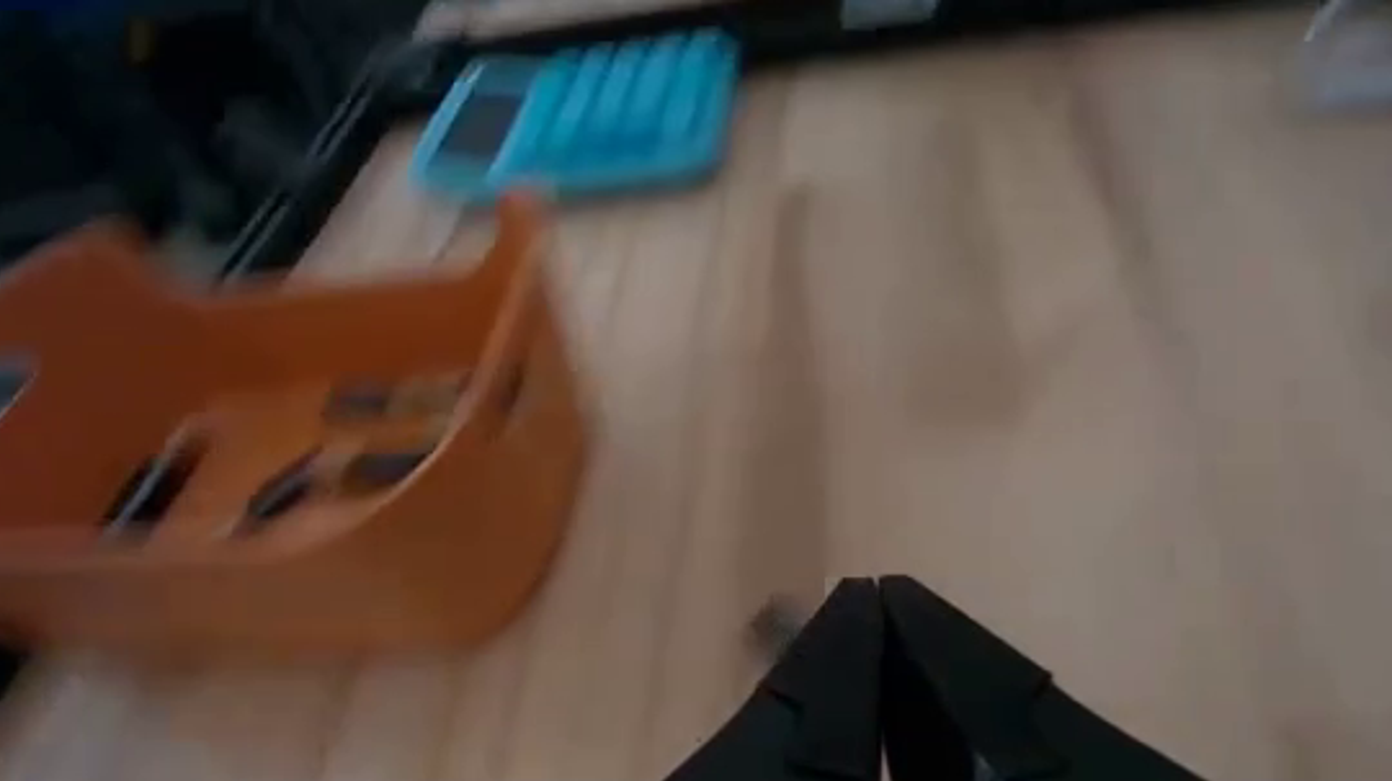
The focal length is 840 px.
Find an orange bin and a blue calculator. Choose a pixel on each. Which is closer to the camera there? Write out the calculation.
Orange bin: at (403, 565), depth ≈ 20.7 cm
Blue calculator: at (596, 119), depth ≈ 39.9 cm
Depths: 20.7 < 39.9
Answer: orange bin
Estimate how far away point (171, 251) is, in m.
2.210
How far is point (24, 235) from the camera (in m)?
2.201
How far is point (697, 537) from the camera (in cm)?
26.4
